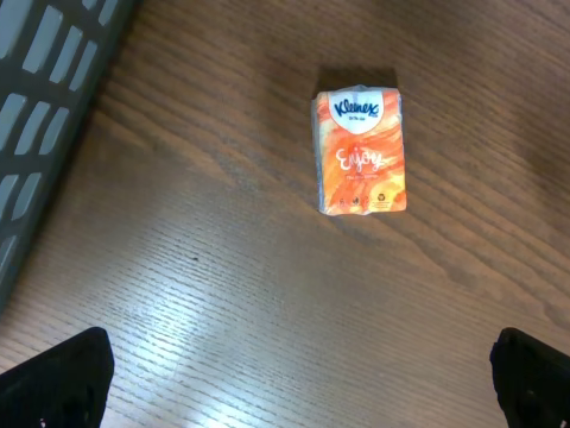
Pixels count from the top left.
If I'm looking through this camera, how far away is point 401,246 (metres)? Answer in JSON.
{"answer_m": 0.267}
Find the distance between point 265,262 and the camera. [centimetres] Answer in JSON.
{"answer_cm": 26.4}
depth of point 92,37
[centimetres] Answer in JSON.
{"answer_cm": 18.9}
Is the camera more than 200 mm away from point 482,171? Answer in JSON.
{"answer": true}
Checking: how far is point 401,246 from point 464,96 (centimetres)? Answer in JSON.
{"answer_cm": 11.1}
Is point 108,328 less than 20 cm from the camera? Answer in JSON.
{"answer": false}
